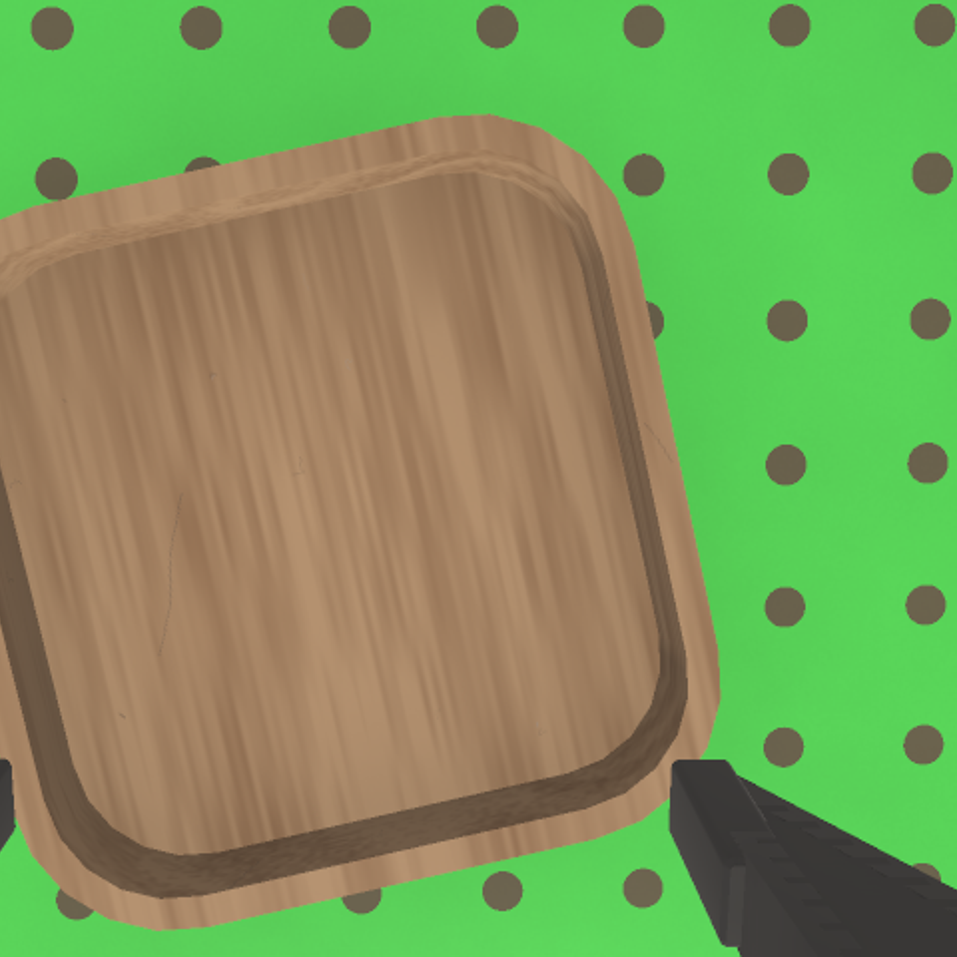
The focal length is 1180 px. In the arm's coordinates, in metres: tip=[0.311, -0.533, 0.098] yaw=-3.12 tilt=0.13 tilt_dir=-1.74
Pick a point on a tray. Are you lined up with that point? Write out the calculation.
Tray: pixel (318, 521)
Where the gripper would land: (356, 620)
Error right in the image ≈ -0.008 m
Error up in the image ≈ 0.018 m
Image right, in the arm's axes = (cos(yaw), sin(yaw)) = (cos(-3.12), sin(-3.12)) = (-1.000, -0.022)
Image up, in the arm's axes = (-sin(yaw), cos(yaw)) = (0.022, -1.000)
Move = error right × image right + error up × image up = -0.008 × (-1.000, -0.022) + 0.018 × (0.022, -1.000) = (0.008, -0.018) m
Target = tip + move = (0.311, -0.533) + (0.008, -0.018) = (0.319, -0.551) m
Distance to move = √(0.008² + (-0.018)²) = 0.01970 m
Lined up (within 0.02 m)? 0.01970 < 0.02, so yes
